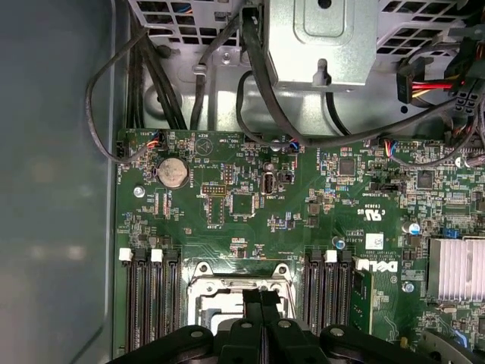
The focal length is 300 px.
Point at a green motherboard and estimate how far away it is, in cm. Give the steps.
Location: (224, 201)
Edges: (116, 243), (432, 243)
Span in pixels = 432 - 116 = 316 px
Real span ≈ 22.7 cm
Depth = focal length · real span / span in pixels = 300 · 22.7 / 316 = 21.6 cm
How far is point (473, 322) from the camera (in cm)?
21.9
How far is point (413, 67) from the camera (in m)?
0.17
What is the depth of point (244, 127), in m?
0.21
